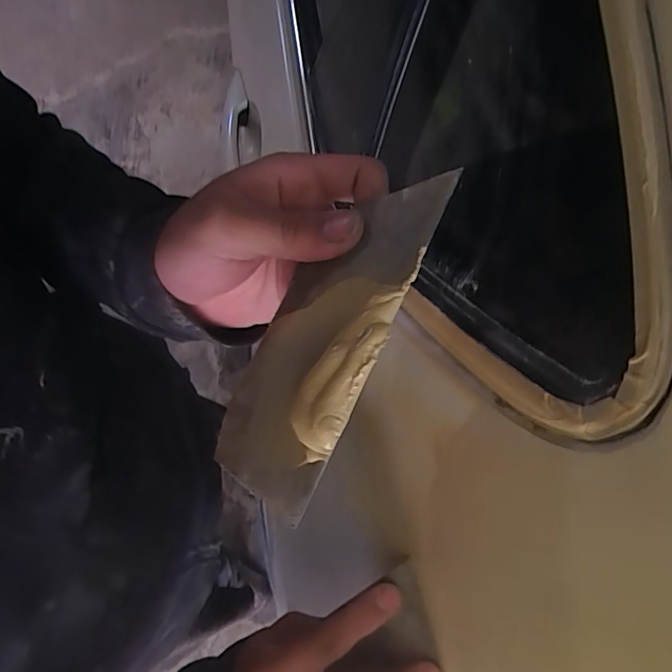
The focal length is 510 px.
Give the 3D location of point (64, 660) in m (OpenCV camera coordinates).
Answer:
(-0.167, 0.199, 0.311)

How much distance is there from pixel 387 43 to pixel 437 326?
232 mm

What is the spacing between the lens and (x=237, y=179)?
238mm

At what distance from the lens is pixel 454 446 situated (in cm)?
26.4

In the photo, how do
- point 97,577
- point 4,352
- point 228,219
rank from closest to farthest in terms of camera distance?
point 228,219, point 4,352, point 97,577

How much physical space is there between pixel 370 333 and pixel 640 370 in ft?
0.320

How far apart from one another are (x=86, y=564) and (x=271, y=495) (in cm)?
20.2

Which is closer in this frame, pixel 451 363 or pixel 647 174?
pixel 647 174

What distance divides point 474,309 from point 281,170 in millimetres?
120

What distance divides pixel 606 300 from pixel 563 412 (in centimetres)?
11.6

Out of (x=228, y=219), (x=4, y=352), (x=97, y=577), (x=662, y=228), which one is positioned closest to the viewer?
(x=662, y=228)

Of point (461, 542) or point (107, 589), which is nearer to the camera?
point (461, 542)

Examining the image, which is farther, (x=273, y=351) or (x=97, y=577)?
(x=97, y=577)

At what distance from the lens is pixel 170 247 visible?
0.779 feet

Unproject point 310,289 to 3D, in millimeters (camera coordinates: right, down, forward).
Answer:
(-12, -21, 230)

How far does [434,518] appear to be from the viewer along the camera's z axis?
28.2cm

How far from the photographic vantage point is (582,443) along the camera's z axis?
7.94 inches

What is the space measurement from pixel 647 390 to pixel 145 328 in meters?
0.258

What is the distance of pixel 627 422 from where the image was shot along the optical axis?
18.6cm

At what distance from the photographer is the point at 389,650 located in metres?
0.291

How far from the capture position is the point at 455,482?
0.883 feet

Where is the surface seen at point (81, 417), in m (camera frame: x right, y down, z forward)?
(-0.160, 0.051, 0.316)

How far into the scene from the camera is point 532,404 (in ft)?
0.723
